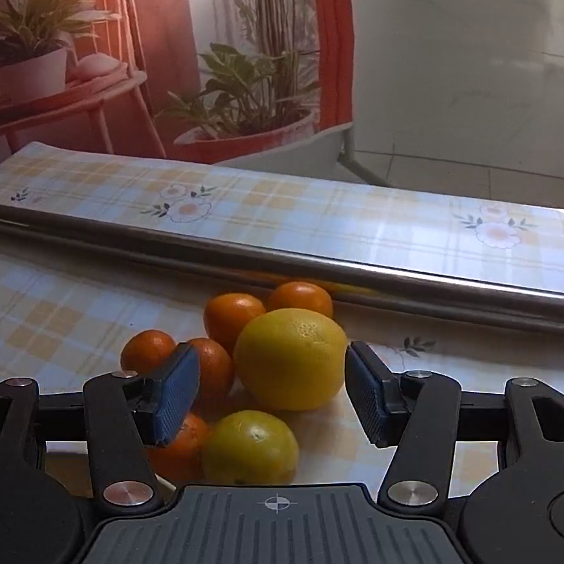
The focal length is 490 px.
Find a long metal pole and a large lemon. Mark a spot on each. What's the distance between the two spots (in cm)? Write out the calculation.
Long metal pole: at (456, 299), depth ≈ 28.3 cm
Large lemon: at (288, 354), depth ≈ 23.5 cm
Offset across the image ≈ 10.8 cm
Depth offset = 28.3 - 23.5 = 4.8 cm
Distance = sqrt(offset across the image^2 + depth offset^2) = sqrt(10.8^2 + 4.8^2) = 11.8 cm
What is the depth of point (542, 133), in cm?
122.0
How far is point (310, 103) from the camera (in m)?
1.103
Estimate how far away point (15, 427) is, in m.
0.069
